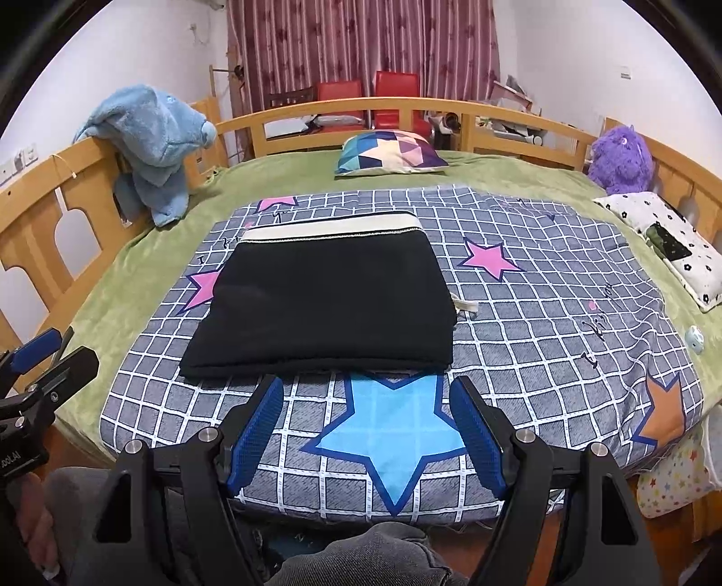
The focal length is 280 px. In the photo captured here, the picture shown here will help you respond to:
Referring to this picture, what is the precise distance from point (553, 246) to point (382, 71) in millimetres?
2135

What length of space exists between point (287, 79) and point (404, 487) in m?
2.69

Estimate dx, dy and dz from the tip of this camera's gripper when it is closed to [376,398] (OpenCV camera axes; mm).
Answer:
(9, 56, 144)

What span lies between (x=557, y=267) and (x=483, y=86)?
2.41 metres

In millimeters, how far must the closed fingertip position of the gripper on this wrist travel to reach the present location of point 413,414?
154

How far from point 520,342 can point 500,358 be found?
1.68 inches

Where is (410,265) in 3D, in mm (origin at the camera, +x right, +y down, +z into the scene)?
(58, -55, 358)

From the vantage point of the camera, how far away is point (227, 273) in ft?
1.27

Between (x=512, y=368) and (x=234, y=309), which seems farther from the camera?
(x=234, y=309)

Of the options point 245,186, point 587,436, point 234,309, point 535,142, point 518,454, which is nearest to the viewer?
point 518,454

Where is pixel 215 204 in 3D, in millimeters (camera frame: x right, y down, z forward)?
(-485, -333, 758)

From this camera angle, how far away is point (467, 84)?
5.705 feet

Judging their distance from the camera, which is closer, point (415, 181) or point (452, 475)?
point (452, 475)

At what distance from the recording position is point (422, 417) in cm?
25.5

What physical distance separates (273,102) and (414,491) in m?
2.69

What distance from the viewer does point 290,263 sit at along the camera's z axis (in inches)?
15.00

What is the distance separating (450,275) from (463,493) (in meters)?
0.32

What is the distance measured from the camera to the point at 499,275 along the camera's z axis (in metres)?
0.42

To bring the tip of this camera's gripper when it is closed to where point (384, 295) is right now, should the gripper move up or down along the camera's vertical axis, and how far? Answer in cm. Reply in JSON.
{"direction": "up", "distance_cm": 5.1}

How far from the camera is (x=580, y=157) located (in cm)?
95.3

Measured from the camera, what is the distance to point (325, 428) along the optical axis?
9.85 inches

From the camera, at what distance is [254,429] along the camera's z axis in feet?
0.26

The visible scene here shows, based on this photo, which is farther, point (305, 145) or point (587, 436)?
point (305, 145)

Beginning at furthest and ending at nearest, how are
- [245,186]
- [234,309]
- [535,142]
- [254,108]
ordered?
[254,108]
[535,142]
[245,186]
[234,309]

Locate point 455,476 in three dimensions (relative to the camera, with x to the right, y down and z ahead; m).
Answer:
(0.081, 0.153, 0.210)

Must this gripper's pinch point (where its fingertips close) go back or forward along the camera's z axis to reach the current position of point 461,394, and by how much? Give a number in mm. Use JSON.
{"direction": "back", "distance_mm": 30}

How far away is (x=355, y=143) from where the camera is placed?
2.791 feet
